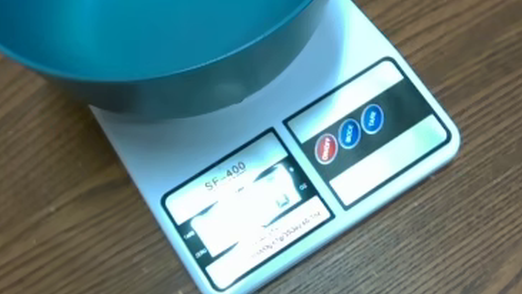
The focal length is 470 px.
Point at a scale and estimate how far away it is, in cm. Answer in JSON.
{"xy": [261, 174], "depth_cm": 23.1}
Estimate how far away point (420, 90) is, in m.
0.24
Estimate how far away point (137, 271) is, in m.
0.24
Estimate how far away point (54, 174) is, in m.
0.26
